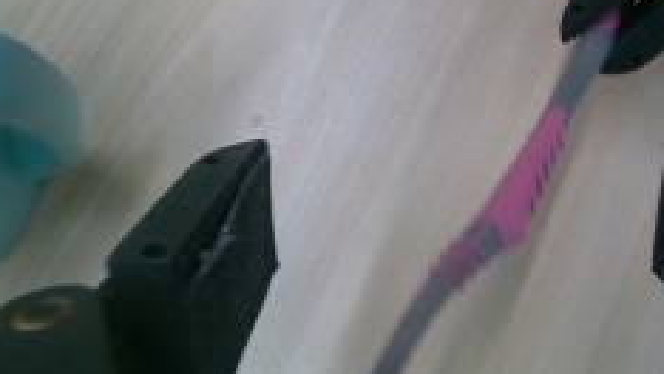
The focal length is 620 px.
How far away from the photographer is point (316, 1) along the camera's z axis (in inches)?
8.07

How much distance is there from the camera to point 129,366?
0.244 feet

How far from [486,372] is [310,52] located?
0.115 meters

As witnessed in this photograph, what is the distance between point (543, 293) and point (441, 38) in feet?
0.291

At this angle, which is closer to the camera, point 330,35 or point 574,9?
point 574,9

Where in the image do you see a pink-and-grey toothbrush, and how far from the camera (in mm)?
(515, 191), 187 mm

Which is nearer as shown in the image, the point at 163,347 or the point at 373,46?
the point at 163,347

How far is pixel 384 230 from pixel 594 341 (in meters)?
0.073

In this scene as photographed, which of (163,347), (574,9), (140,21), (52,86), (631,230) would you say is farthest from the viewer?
(140,21)

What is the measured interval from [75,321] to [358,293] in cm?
12.9

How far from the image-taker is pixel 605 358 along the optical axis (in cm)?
18.3

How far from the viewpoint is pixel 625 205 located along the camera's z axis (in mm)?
188

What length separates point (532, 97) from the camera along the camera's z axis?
0.640 feet

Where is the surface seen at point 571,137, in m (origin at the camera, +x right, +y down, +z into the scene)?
(0.078, -0.016, 0.192)

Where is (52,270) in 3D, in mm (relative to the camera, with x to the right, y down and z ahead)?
(-84, 25, 201)

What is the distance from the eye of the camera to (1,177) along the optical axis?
6.98 inches

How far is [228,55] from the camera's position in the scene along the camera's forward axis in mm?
205

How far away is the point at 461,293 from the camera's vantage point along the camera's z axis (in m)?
0.189
